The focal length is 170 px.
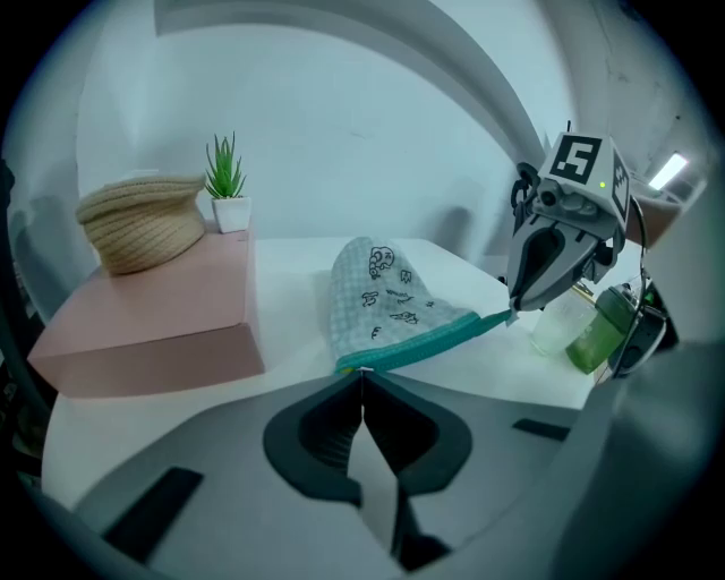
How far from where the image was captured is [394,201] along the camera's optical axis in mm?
533

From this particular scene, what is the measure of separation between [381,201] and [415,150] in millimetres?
210

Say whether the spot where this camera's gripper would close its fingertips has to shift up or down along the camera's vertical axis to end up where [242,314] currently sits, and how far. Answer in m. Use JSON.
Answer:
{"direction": "up", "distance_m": 0.037}

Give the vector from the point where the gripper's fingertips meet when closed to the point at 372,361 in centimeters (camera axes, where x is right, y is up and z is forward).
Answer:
(0.0, -0.9, 2.7)

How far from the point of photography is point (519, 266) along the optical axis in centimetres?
14.2

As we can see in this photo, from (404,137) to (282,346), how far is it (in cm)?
61.8

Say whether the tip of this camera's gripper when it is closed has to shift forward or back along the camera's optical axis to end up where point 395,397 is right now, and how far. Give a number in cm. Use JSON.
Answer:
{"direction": "back", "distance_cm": 4.3}

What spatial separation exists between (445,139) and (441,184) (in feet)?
0.55

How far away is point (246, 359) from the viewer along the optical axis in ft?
0.33

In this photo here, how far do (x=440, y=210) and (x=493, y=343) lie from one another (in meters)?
0.62

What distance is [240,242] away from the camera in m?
0.18

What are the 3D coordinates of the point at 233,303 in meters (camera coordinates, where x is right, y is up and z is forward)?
(-0.086, -0.010, 0.099)

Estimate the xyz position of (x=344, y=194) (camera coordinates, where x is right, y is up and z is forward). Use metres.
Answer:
(-0.050, 0.269, 0.452)

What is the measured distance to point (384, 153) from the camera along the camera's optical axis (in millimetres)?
426

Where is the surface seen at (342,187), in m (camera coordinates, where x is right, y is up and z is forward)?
(-0.056, 0.283, 0.438)

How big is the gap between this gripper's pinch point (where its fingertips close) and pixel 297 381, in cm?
6.2

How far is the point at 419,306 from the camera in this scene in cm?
18.6

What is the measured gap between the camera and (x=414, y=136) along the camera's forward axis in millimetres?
424

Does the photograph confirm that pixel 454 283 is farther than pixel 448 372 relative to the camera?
Yes

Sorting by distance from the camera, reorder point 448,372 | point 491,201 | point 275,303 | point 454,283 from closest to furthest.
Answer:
point 448,372 → point 275,303 → point 454,283 → point 491,201

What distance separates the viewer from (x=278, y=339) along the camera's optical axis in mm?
149

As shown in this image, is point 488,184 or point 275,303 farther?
point 488,184

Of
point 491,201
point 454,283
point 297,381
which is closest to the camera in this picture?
point 297,381

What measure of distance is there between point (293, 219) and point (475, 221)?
2.934ft

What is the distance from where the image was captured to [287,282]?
23.1cm

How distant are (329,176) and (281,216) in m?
0.17
